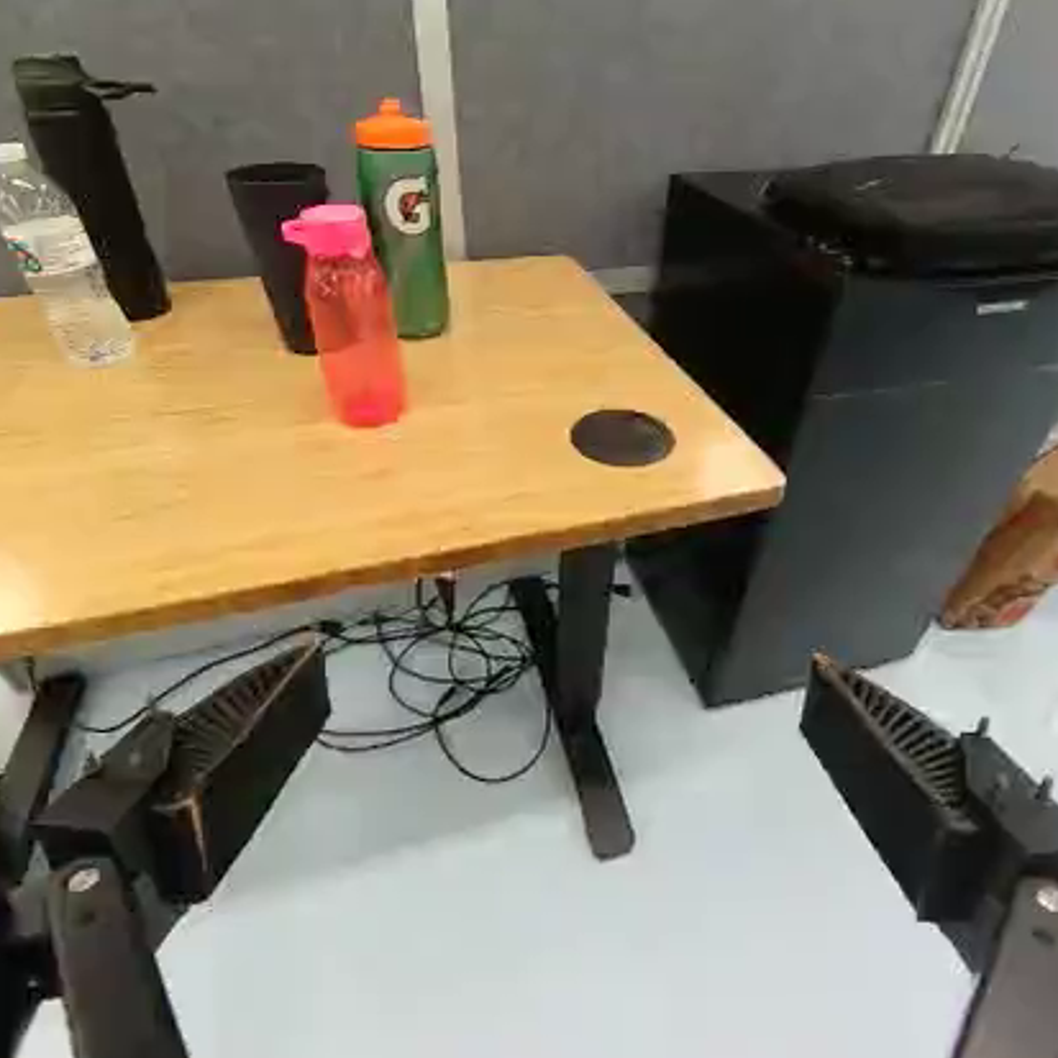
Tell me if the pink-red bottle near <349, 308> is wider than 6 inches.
no
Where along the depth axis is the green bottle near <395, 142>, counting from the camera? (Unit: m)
0.59 metres
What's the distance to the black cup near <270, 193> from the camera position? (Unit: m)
0.56 metres
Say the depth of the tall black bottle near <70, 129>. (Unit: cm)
60 centimetres
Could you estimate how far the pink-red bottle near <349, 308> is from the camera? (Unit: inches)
20 inches
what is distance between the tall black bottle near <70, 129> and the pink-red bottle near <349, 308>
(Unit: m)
0.40 metres
